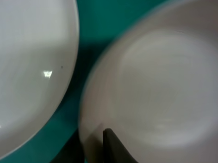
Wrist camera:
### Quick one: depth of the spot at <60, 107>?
118mm

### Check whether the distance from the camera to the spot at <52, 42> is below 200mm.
yes

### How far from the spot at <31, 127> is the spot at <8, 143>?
21mm

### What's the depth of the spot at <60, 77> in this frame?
115mm

